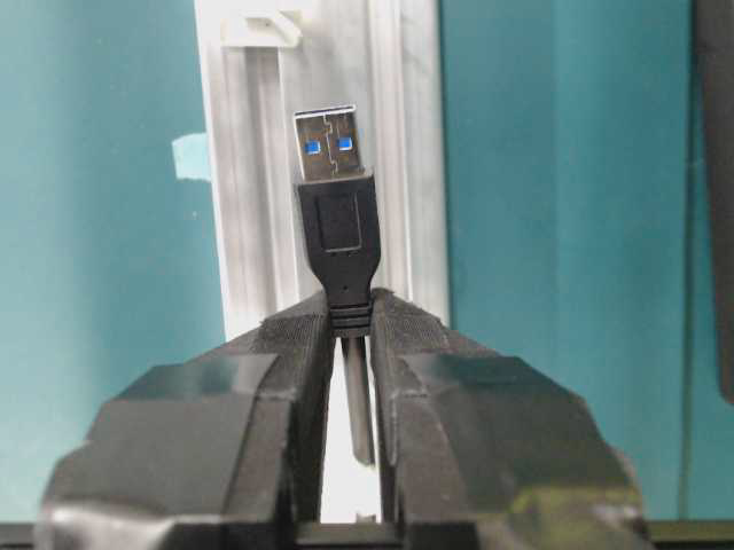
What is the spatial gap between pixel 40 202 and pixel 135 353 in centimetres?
4.9

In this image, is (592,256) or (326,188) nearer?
(326,188)

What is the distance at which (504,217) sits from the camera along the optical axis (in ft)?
0.746

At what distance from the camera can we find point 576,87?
0.225m

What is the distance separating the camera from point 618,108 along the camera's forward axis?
9.01 inches

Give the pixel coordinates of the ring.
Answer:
(260, 25)

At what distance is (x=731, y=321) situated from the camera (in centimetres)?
24.0

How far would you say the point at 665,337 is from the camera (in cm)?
24.6

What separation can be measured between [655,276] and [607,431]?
0.053 metres

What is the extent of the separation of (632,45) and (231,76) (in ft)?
0.407

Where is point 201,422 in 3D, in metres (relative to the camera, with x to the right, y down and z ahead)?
(-0.016, 0.014, 0.074)

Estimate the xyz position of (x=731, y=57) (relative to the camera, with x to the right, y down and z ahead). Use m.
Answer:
(0.110, -0.068, 0.222)

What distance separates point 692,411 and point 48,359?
8.10 inches

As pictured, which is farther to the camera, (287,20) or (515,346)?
(515,346)

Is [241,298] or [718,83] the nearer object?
[241,298]

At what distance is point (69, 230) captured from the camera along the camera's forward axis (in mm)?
205

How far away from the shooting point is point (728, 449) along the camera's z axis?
258 millimetres

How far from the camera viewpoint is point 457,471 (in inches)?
2.67

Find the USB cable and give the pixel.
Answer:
(337, 225)
